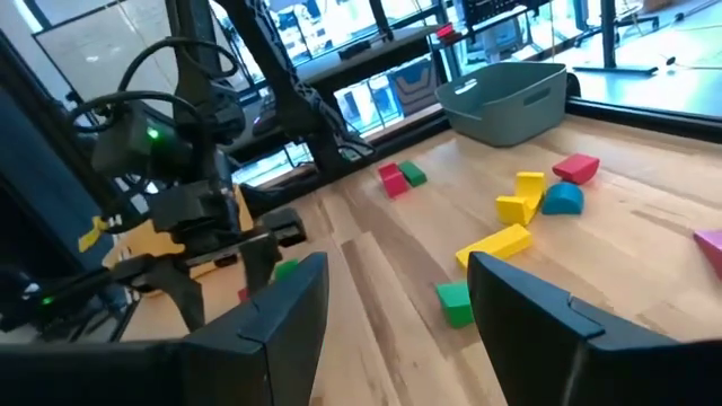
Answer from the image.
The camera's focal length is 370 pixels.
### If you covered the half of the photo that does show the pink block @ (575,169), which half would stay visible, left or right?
left

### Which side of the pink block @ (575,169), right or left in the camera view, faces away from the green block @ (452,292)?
right

